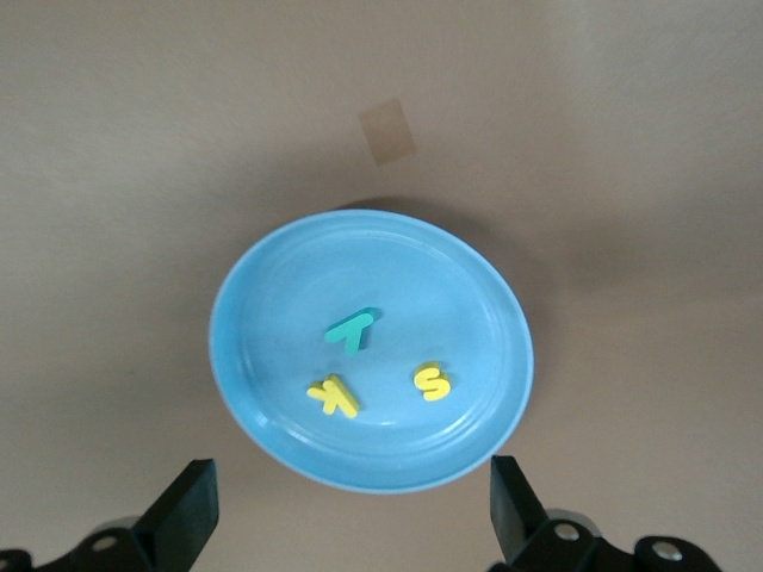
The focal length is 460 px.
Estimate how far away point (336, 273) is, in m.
0.282
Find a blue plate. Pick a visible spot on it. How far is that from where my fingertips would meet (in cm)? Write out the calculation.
Where the fingertips would meet: at (356, 465), depth ≈ 16.4 cm
Blue plate: at (477, 275), depth ≈ 26.2 cm
Forward = object depth − fingertip depth = 26.2 − 16.4 = 9.8 cm
Right of the fingertips ≈ 6.2 cm
Down from the fingertips ≈ -7.1 cm
Total distance = √(forward² + right² + down²) = √(9.8² + 6.2² + (-7.1)²) = 13.6 cm
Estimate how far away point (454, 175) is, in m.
0.257
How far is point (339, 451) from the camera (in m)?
0.327
